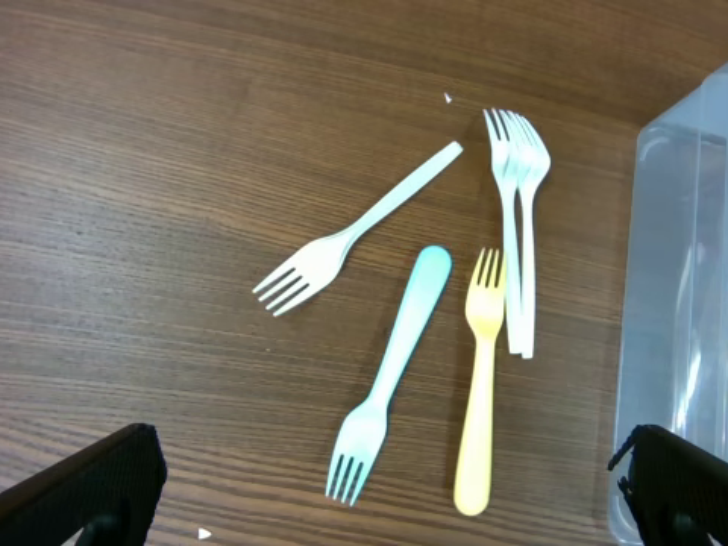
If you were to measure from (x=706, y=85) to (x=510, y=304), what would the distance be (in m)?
0.178

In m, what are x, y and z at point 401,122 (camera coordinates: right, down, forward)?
(0.025, -0.100, 0.325)

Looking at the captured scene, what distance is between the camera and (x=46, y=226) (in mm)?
283

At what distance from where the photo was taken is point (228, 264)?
0.293 metres

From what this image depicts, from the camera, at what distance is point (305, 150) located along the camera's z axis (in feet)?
1.025

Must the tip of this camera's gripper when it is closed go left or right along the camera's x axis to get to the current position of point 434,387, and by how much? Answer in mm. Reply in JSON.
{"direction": "right", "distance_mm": 37}

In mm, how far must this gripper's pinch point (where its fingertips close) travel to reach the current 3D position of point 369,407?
196

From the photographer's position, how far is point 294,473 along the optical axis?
0.279m

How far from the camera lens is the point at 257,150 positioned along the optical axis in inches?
12.12

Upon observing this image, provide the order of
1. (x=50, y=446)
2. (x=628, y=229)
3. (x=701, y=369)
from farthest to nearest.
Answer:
(x=628, y=229)
(x=50, y=446)
(x=701, y=369)

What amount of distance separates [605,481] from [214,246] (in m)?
0.285

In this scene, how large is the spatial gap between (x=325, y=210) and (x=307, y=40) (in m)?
0.116

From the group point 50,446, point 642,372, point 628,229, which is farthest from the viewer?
point 628,229

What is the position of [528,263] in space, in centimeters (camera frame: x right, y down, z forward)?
(10.8, -0.6, 31.7)

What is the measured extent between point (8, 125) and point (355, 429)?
26.1 cm

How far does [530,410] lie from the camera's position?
0.305 metres

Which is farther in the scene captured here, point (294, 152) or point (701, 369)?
point (294, 152)

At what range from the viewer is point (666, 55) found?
0.369 metres

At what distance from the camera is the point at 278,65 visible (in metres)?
0.320

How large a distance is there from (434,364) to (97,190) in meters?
0.221

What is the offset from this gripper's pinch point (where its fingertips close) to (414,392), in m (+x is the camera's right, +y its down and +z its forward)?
(0.025, 0.038, 0.201)

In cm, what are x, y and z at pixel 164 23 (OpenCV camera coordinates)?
(-12.4, -15.5, 31.4)

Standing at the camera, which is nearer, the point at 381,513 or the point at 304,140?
the point at 381,513

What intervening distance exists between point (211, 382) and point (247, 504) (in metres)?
0.069

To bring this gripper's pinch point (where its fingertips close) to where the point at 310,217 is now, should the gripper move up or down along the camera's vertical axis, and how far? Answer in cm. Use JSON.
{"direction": "up", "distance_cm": 6.8}

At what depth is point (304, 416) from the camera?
11.21 inches

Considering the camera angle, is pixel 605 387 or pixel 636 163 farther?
pixel 636 163
